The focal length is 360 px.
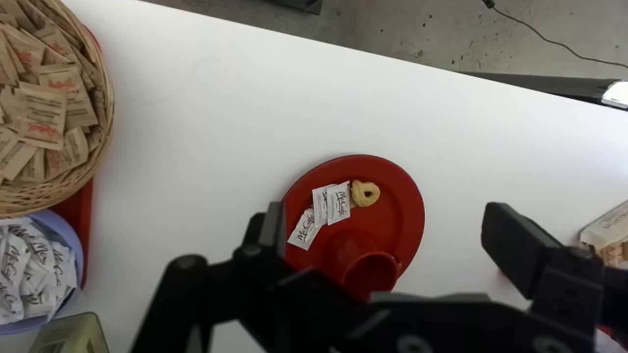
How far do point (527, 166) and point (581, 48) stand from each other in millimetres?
1729

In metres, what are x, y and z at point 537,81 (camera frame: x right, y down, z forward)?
(0.592, -0.257, 0.959)

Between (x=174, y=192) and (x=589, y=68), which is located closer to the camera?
(x=174, y=192)

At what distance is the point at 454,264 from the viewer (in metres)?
0.695

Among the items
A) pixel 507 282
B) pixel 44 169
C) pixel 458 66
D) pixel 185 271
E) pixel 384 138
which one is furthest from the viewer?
pixel 458 66

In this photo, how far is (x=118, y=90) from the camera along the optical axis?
1.489 feet

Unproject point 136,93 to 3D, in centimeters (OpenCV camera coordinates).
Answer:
(-22.9, -10.8, 46.1)

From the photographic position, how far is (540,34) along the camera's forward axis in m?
1.796

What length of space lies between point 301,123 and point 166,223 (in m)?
0.245

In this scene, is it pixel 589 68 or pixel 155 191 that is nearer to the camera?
pixel 155 191

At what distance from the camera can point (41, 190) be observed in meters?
0.397

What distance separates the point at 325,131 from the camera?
545mm

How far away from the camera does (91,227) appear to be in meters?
0.494

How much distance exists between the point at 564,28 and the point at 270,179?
2031 millimetres

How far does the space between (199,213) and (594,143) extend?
0.746 m

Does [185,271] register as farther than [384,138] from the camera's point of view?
No

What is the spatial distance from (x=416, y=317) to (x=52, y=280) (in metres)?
0.478

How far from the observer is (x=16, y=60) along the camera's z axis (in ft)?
1.186

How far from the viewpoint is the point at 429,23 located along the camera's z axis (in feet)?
5.230

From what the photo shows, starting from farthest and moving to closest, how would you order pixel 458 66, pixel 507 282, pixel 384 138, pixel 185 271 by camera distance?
pixel 458 66 → pixel 507 282 → pixel 384 138 → pixel 185 271

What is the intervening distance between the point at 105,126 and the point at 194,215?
7.50 inches

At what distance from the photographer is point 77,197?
465mm

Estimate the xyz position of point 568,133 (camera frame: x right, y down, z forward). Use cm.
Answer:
(47.5, -8.4, 67.7)
